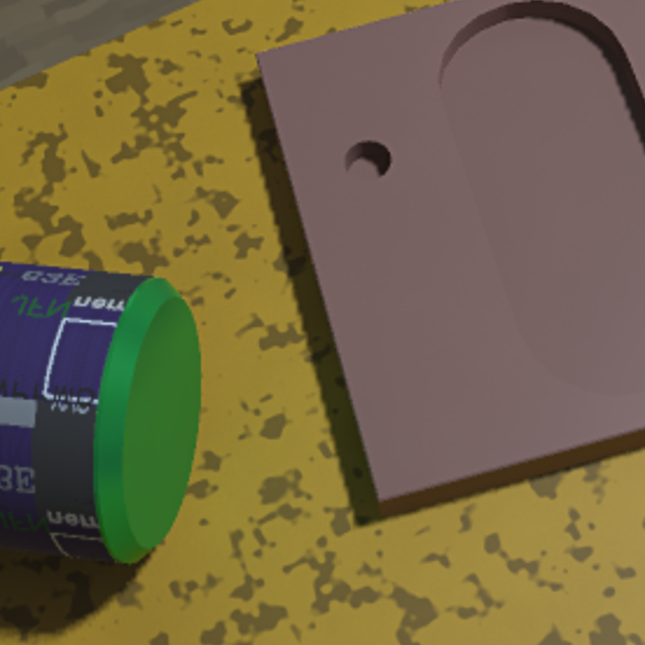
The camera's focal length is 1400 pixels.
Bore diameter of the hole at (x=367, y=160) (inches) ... 0.5
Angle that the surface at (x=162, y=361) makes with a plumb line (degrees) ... 0
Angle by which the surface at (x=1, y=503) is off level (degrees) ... 61
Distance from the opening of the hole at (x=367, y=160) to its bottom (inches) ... 0.3
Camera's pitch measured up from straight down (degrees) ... 28
